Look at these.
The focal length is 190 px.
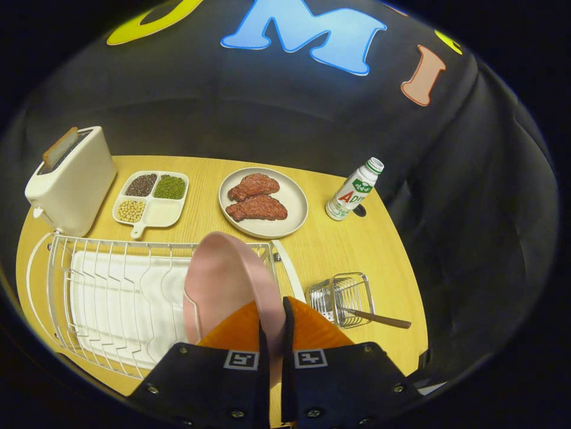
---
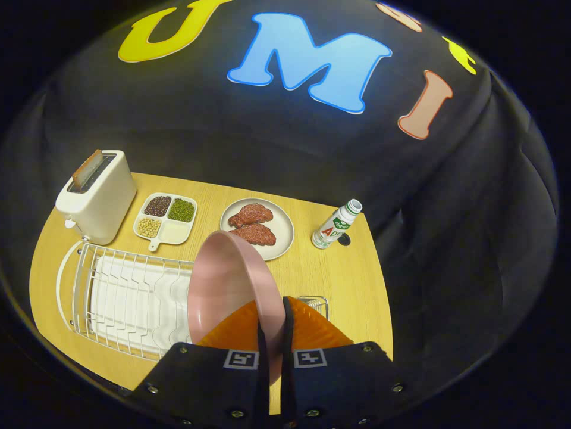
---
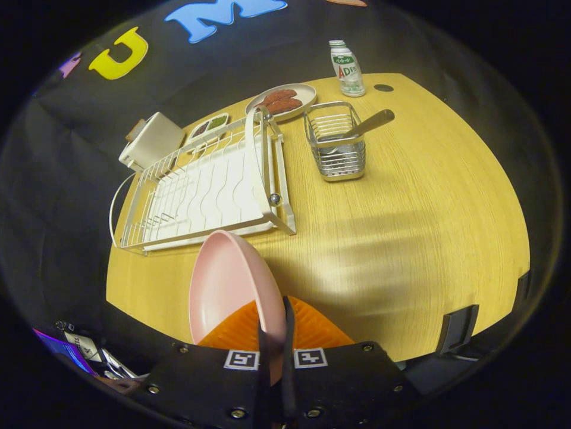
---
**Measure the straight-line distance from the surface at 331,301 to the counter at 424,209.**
18.8 centimeters

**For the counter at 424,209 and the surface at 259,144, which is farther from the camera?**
The surface at 259,144

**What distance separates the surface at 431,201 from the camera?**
21.8 centimeters

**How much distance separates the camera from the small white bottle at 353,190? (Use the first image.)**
40.1 centimeters

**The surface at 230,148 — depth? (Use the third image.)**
41.4 centimeters

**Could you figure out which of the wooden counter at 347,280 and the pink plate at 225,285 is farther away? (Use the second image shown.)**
The wooden counter

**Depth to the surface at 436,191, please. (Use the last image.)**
22.1 centimeters

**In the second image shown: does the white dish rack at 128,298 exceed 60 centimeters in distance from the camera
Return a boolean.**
False

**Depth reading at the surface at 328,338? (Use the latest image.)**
7.9 centimeters

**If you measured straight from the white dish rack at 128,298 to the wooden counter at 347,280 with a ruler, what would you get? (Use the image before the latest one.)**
57.0 centimeters

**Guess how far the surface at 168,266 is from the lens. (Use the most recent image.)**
34.9 centimeters

